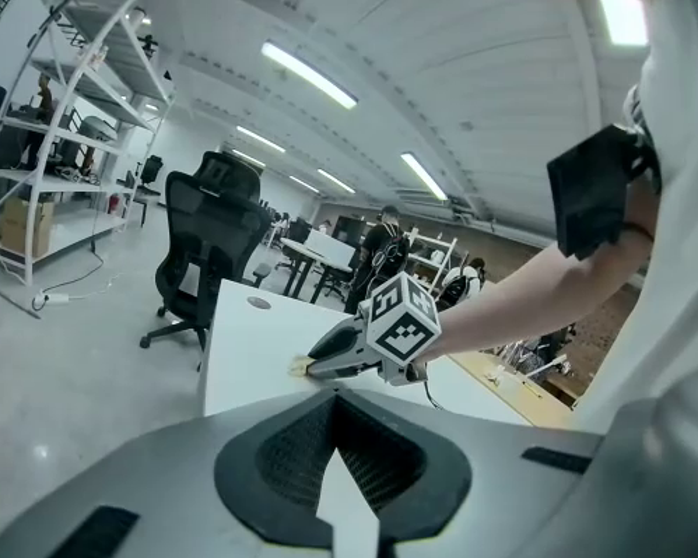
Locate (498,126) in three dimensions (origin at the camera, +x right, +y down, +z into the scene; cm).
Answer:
(165.9, -167.1, 179.3)

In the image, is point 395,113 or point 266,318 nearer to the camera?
point 266,318

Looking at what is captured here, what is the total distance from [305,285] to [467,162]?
10.728 ft

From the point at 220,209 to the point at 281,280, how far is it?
2775 mm

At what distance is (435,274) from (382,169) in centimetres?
251.0

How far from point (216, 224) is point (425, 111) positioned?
2.736 m

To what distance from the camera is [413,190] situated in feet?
14.434

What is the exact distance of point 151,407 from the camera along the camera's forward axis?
24.54 inches

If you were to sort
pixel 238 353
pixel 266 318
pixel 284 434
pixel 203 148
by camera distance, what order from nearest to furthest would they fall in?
pixel 284 434
pixel 238 353
pixel 266 318
pixel 203 148

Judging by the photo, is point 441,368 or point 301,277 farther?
point 301,277

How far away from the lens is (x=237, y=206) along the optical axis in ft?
2.490

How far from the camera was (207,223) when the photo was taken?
765mm

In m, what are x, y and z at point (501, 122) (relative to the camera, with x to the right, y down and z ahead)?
(1.640, -1.665, 1.710)

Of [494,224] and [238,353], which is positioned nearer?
[238,353]

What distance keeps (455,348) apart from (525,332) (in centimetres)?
9.4

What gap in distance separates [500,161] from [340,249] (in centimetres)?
243.6

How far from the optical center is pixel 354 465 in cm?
8.3

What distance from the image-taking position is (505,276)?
10.907ft

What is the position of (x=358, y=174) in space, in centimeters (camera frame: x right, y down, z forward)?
(26.1, -254.7, 486.6)

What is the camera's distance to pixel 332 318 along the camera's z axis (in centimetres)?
60.5

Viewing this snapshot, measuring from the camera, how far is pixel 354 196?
5380mm

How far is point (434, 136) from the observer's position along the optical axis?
2.492 metres

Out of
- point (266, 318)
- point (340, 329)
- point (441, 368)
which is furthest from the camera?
point (441, 368)
